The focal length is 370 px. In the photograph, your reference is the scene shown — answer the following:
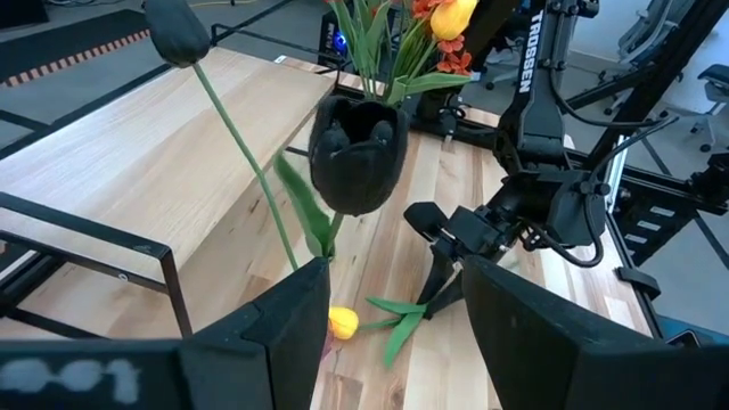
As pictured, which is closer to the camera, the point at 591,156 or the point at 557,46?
the point at 557,46

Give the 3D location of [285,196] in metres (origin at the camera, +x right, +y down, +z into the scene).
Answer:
(-0.124, -0.018, 0.561)

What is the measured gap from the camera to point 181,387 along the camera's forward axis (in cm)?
3.6

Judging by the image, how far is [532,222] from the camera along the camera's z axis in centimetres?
40.7

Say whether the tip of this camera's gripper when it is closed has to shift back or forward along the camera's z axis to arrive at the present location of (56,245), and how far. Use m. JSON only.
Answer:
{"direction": "forward", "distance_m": 0.141}

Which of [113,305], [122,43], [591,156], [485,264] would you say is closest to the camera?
[485,264]

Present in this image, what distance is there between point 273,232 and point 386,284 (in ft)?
0.547

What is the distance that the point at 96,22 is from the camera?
2.813 meters

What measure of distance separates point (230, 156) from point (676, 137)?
4.040m

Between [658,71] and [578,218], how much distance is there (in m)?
0.446

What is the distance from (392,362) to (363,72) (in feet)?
1.153

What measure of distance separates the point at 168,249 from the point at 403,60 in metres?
0.333

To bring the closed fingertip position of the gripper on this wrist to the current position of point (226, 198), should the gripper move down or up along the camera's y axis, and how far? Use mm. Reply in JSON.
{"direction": "up", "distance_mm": 28}

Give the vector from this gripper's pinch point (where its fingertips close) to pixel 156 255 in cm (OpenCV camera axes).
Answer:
(-14.3, 1.1, 12.3)

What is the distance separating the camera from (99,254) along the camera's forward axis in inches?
9.95

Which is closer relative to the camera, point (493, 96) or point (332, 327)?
point (332, 327)

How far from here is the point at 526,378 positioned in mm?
74

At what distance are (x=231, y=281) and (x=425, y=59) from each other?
343 millimetres

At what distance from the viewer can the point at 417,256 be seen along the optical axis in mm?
519

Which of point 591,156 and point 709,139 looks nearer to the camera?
point 591,156

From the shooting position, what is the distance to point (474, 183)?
68.0 cm

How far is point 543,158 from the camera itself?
1.416ft

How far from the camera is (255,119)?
0.430m

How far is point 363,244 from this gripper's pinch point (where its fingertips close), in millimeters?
410

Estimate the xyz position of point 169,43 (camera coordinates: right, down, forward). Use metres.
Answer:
(-0.130, -0.108, 0.241)

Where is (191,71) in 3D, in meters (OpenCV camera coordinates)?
(-0.233, -0.183, 0.489)

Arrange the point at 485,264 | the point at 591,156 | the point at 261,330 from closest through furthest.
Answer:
the point at 261,330 < the point at 485,264 < the point at 591,156
